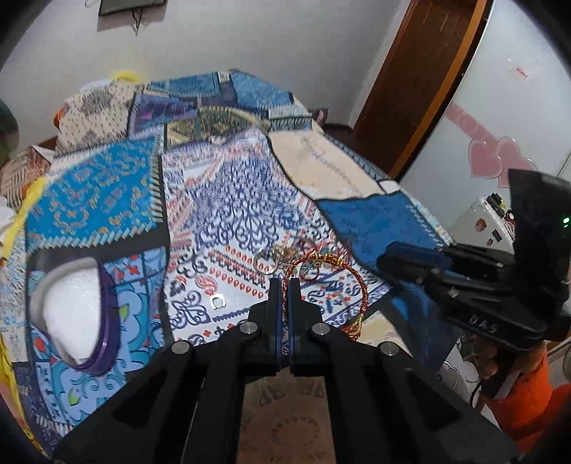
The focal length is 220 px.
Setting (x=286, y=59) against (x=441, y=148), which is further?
(x=286, y=59)

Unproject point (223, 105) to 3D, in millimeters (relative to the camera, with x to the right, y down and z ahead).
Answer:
(-187, -373, 561)

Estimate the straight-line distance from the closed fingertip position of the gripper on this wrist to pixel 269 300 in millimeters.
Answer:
33

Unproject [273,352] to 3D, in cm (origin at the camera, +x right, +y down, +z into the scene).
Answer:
(-0.5, 4.5, 7.2)

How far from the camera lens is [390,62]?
1.435 metres

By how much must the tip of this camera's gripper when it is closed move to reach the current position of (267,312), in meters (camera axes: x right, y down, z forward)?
(-0.008, 0.001, -0.039)

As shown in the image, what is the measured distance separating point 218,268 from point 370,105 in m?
2.256

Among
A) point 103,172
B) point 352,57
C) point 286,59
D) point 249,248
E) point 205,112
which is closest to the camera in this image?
point 249,248

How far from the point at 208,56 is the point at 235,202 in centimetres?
140.9

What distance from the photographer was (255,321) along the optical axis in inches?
3.39

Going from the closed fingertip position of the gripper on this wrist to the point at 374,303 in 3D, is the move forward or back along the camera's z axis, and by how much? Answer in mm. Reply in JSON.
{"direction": "forward", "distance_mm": 23}

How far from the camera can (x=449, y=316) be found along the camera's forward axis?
0.327ft

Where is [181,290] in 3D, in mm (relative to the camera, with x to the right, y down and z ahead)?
(-78, 45, 146)

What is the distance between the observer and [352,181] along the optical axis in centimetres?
33.0

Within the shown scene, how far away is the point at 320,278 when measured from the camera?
17.9 cm

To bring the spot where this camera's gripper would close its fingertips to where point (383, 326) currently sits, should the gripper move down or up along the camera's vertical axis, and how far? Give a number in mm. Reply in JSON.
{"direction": "down", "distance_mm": 35}

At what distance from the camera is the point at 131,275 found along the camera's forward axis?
17.1 centimetres

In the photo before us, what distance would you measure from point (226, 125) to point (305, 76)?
1475mm

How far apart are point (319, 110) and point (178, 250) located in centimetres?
170.2

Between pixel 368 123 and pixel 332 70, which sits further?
pixel 368 123

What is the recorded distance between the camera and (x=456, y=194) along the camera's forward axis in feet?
2.878

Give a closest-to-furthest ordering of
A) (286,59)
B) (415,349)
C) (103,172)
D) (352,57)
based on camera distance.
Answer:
(415,349) < (103,172) < (286,59) < (352,57)

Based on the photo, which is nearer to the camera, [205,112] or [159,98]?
[205,112]

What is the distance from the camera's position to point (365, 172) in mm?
364

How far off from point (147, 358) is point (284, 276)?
0.443 feet

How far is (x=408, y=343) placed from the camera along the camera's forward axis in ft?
0.420

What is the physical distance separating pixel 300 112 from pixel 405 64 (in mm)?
1655
